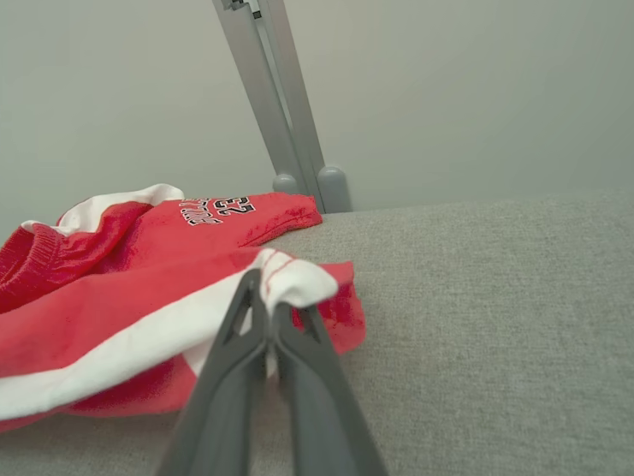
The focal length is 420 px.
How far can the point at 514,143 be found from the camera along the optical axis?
51.2 centimetres

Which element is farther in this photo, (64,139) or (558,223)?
(64,139)

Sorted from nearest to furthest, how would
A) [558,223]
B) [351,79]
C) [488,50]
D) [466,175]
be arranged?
[558,223] → [488,50] → [351,79] → [466,175]

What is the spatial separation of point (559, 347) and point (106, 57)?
22.23 inches

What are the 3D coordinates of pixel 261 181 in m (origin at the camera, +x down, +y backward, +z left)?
(-0.079, -0.602, 0.079)

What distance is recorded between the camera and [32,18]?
0.496 meters

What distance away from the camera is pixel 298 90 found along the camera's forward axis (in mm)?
511

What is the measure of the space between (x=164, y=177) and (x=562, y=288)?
1.760 ft

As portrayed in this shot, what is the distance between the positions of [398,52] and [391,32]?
22mm

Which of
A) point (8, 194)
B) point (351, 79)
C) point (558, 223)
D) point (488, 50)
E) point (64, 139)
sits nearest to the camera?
point (558, 223)

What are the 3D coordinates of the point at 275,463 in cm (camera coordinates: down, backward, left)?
(10.0, -18.4, 1.8)

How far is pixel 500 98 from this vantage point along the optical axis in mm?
483

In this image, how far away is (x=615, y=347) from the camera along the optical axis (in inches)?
8.22

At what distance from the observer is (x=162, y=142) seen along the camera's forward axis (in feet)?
1.914

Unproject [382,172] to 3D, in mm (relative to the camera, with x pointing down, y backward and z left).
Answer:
(-83, -563, -83)

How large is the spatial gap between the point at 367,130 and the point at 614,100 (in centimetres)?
24.7

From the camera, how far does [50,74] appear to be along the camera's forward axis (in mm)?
540

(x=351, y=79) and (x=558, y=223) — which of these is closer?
(x=558, y=223)

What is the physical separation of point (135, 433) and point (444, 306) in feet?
0.593

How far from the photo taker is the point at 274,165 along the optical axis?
58.4 cm

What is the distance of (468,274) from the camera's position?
264 millimetres

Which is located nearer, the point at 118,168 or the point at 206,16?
the point at 206,16

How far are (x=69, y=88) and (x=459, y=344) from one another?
590 mm
